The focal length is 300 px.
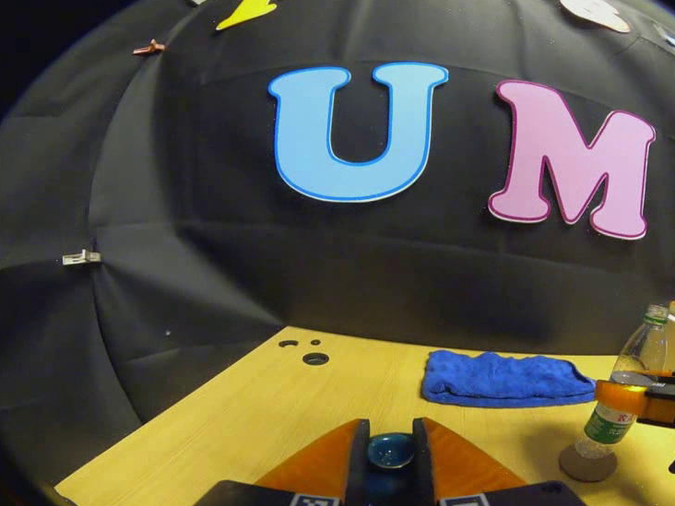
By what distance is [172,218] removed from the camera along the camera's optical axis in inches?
26.73

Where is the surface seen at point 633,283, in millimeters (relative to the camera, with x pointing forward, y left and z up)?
(392, -616, -48)

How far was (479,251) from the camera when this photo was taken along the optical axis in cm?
50.6

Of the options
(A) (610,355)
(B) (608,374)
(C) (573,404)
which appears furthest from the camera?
(A) (610,355)

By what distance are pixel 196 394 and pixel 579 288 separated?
0.770m

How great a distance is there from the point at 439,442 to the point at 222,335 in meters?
0.772

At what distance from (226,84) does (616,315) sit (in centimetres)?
106.1

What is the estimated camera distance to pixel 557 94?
0.361 meters

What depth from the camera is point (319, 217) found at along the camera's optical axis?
58.5cm

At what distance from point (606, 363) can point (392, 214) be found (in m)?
0.630

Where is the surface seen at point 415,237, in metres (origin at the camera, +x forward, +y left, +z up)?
(0.539, -0.142, 0.034)

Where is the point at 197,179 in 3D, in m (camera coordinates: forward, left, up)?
(0.640, 0.338, 0.205)

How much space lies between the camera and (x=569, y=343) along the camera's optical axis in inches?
19.30

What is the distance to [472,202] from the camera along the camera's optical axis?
0.484 meters

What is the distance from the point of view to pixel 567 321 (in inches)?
18.86

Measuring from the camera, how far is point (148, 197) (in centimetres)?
63.6

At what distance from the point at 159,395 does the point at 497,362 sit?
869 mm

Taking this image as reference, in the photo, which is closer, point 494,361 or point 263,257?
point 494,361

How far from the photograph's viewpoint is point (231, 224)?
655mm

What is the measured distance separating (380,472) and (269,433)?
13.44 inches

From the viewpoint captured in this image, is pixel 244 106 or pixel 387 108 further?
pixel 244 106

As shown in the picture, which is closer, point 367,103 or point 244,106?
point 367,103

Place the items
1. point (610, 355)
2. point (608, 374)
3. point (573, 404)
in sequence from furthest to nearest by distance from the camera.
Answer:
point (610, 355)
point (608, 374)
point (573, 404)
